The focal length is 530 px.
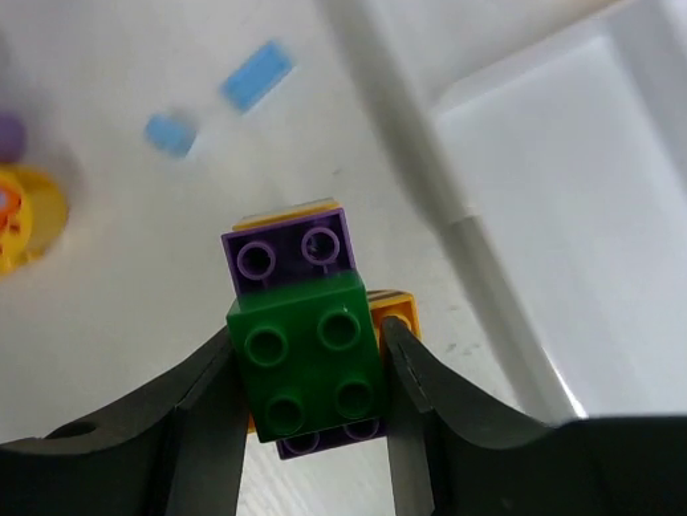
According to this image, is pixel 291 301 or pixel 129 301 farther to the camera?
pixel 129 301

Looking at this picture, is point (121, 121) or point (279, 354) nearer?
point (279, 354)

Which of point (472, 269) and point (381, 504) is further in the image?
point (472, 269)

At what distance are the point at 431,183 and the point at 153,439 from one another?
0.621ft

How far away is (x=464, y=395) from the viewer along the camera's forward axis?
87 millimetres

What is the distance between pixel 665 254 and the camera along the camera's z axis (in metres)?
0.23

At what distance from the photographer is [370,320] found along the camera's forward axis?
121mm

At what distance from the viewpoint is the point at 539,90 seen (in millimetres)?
235

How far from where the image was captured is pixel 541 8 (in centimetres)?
23.8

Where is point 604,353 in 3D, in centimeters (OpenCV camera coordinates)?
(11.5, 4.2, 23.2)

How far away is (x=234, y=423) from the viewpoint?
0.282 feet

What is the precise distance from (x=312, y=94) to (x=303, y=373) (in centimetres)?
16.0

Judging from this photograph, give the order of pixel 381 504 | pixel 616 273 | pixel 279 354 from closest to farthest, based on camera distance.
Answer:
pixel 381 504 < pixel 279 354 < pixel 616 273

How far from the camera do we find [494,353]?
0.775 feet

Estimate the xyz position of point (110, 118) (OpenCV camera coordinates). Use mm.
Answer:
(-111, -66, 247)

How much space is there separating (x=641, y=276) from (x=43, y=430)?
0.928ft

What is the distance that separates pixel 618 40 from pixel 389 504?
0.23 m

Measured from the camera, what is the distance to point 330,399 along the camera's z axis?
122 millimetres

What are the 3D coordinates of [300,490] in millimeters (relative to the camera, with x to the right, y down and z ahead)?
(-20, 106, 237)

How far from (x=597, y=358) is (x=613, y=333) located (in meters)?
0.01

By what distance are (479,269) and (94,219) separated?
0.18 meters

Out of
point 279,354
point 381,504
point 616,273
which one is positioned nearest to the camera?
point 381,504

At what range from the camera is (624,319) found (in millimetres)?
232
